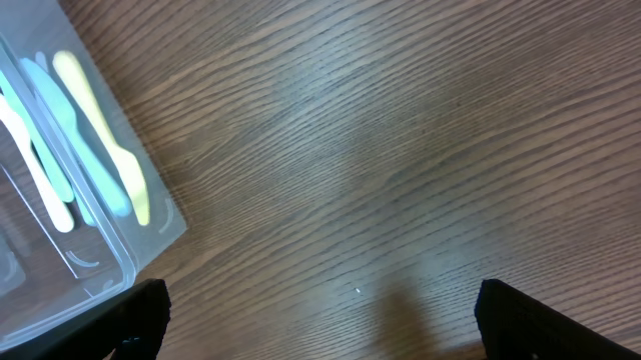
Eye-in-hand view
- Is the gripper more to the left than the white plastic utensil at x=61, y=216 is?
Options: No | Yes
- No
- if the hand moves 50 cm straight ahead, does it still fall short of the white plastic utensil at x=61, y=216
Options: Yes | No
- No
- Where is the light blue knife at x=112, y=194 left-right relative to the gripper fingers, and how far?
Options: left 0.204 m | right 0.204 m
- left 0.204 m
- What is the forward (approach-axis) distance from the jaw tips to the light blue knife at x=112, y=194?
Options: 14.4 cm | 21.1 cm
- 21.1 cm
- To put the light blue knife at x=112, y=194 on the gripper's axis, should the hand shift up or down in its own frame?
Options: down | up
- down
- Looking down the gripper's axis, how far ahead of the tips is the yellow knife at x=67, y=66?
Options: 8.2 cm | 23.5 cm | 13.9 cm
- 23.5 cm
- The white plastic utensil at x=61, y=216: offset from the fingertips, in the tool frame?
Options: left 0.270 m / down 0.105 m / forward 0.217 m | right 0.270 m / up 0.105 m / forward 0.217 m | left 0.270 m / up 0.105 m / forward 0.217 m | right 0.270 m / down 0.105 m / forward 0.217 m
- left 0.270 m / down 0.105 m / forward 0.217 m
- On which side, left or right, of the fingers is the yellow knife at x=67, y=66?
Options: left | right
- left
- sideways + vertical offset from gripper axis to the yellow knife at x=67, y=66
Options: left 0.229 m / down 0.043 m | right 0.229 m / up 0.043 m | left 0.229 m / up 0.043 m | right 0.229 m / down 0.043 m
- left 0.229 m / up 0.043 m
